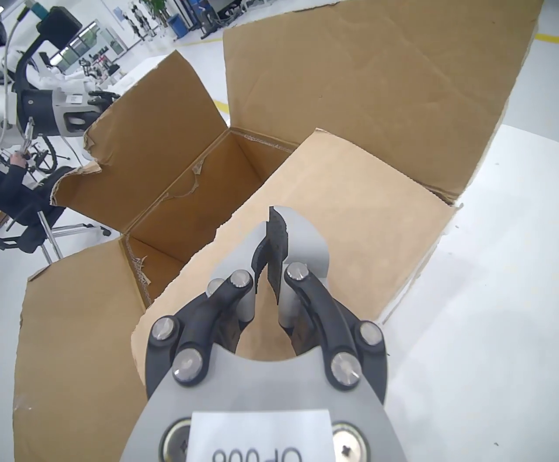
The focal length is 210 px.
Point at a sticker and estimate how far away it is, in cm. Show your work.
Location: (290, 435)
Opposite edges: (189, 435), (332, 435)
Size in the image = 332 - 189 = 143 px
Real size: about 3.5 cm
Depth = focal length * real size / size in the image = 210 * 3.5 / 143 = 5.1 cm
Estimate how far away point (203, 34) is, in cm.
415.2
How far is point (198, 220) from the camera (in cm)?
36.2
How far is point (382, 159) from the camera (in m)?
0.167
